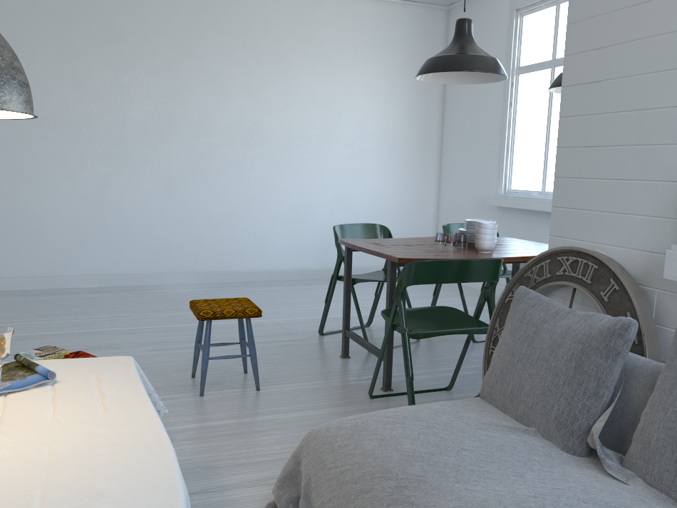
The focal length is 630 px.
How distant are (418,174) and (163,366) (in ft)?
17.1

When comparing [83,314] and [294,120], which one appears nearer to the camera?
[83,314]

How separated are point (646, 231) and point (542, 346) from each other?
2.53 feet

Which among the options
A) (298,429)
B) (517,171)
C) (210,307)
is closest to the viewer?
(298,429)

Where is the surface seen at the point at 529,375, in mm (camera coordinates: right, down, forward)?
(718, 455, 2370)

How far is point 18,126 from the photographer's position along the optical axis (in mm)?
6968

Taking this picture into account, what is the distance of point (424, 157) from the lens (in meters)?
8.80

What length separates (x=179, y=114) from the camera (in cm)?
756

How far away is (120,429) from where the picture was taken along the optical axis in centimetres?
180

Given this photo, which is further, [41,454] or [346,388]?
[346,388]

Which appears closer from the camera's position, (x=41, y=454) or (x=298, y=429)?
(x=41, y=454)

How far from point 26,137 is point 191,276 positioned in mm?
2413

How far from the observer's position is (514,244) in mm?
4995

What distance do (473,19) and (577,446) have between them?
22.9 ft

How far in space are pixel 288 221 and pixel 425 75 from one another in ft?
12.5

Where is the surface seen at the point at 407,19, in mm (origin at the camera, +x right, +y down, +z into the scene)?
(919, -3101, 8440)

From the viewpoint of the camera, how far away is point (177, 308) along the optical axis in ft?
21.2

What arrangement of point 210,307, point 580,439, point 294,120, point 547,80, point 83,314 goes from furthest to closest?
point 294,120
point 547,80
point 83,314
point 210,307
point 580,439

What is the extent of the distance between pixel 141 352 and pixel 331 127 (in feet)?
14.3

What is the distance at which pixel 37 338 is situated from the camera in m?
5.24

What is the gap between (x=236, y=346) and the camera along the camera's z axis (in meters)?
5.17

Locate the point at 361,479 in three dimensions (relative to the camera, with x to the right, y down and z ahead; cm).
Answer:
(8, 75, 207)

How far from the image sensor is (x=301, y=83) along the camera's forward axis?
804cm
